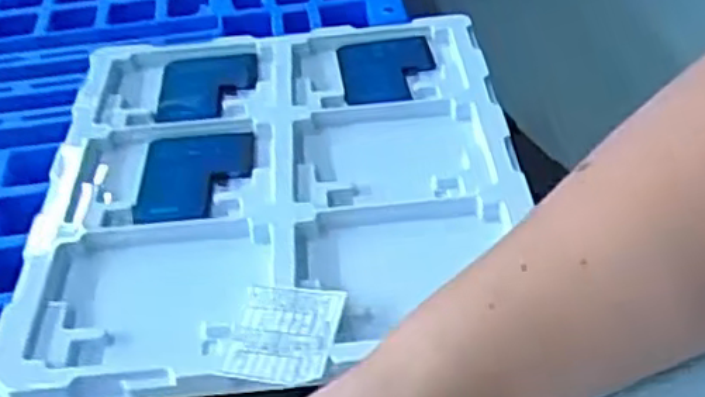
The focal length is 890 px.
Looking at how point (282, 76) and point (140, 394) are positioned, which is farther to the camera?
point (282, 76)

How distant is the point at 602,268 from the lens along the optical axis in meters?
0.274

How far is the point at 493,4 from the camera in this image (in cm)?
187.4

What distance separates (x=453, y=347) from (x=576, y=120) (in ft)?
6.502

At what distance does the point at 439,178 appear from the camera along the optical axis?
0.523 m

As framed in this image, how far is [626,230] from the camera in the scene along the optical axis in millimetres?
275

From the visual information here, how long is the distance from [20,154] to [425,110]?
29.0 centimetres

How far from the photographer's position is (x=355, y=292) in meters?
0.466

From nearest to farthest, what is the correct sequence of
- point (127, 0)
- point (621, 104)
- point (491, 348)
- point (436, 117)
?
point (491, 348) → point (436, 117) → point (127, 0) → point (621, 104)

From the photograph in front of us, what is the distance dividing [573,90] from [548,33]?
0.194 metres

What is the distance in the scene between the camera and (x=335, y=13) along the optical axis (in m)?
0.773

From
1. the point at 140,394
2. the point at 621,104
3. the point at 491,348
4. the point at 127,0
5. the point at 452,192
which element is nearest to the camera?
the point at 491,348

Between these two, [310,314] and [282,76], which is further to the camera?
[282,76]

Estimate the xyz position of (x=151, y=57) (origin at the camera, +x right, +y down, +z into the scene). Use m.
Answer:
(-0.146, -0.103, 0.647)

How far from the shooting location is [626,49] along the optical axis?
2.138 metres

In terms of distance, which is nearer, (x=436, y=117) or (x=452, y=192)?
(x=452, y=192)

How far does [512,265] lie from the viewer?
28.5cm

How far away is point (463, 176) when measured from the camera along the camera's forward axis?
20.66 inches

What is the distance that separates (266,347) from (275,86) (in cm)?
23.2

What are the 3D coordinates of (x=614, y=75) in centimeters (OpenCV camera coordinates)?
(64.9, -30.5, 216.7)

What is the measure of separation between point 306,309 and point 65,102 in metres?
0.332

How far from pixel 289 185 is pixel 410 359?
0.257 m

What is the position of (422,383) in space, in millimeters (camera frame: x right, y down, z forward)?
(21, 56, 269)
